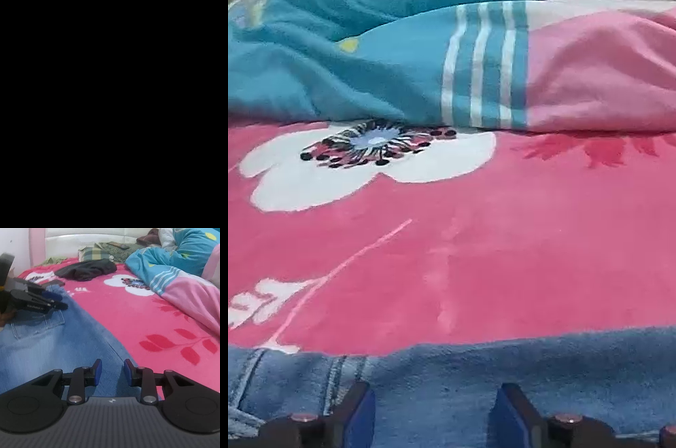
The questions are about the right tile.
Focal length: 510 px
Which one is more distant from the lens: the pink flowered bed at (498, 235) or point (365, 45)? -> Point (365, 45)
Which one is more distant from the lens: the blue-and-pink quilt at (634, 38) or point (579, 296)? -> The blue-and-pink quilt at (634, 38)
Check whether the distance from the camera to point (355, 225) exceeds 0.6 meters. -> No
